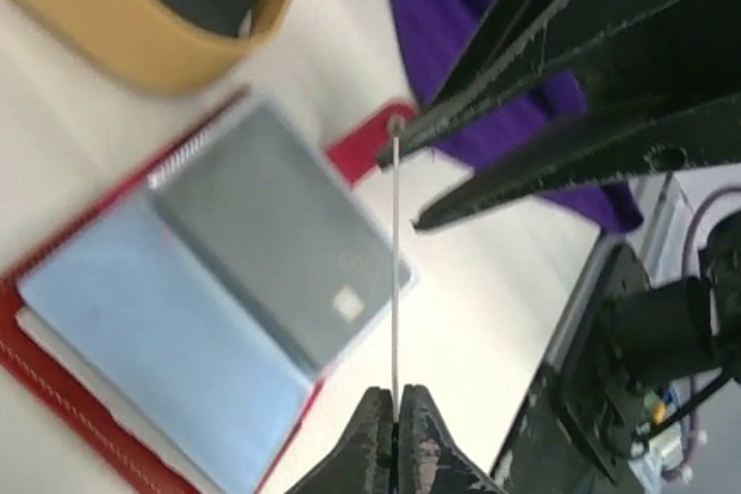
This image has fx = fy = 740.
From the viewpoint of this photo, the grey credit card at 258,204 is 0.264 m away.
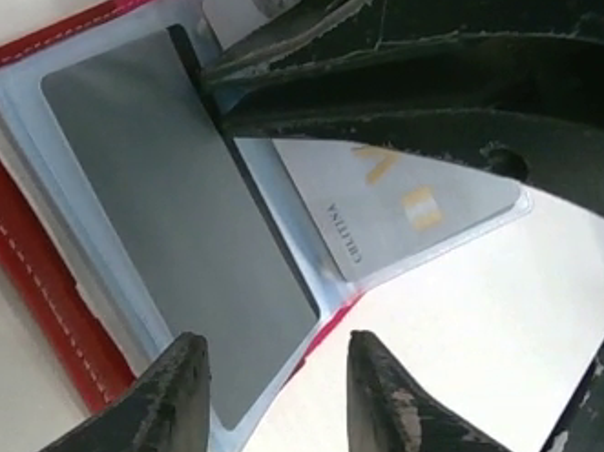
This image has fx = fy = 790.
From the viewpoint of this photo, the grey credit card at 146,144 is 0.176 m away.
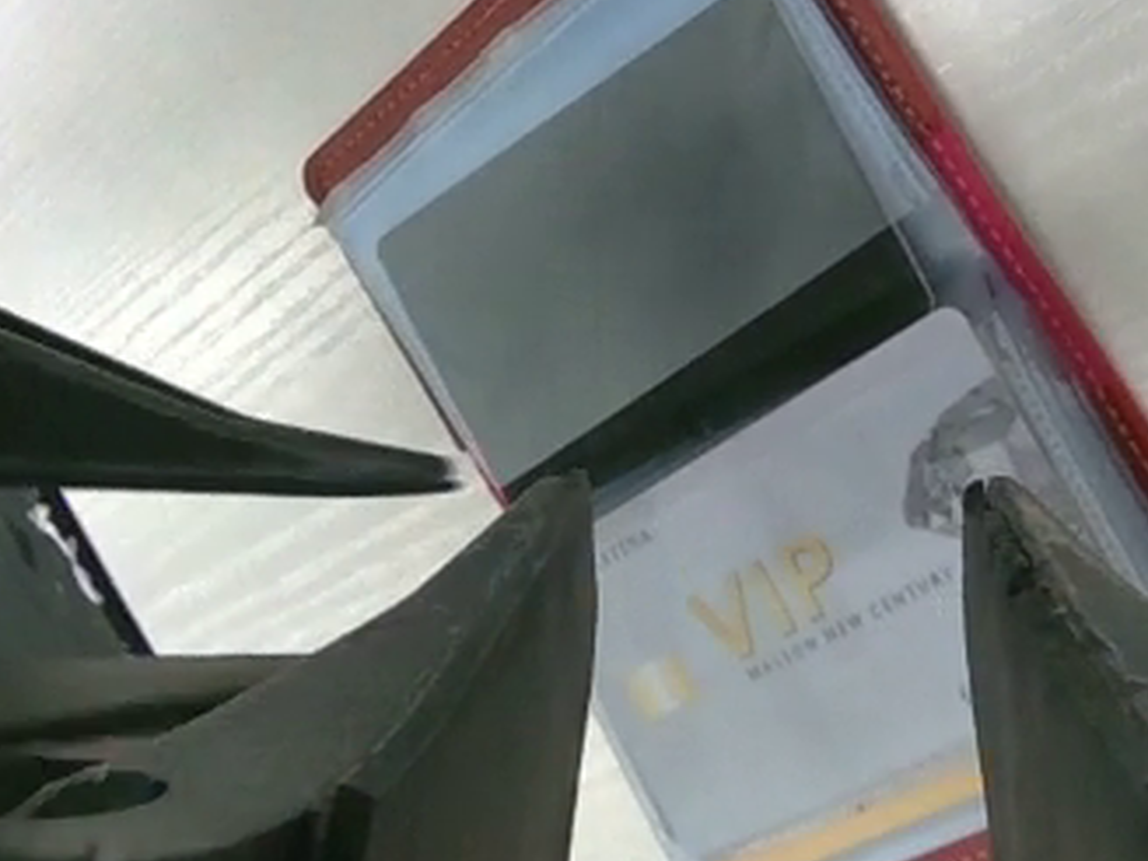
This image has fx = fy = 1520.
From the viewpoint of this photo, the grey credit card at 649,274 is 0.230 m away.
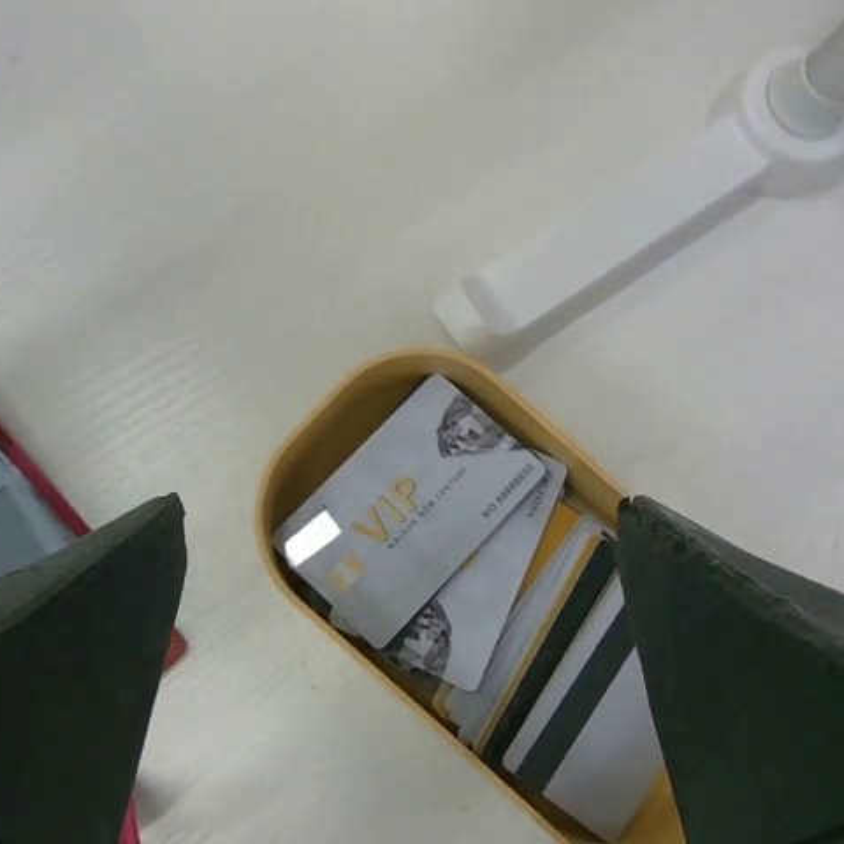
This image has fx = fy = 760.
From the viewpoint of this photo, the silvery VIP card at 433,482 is 0.264 m away.
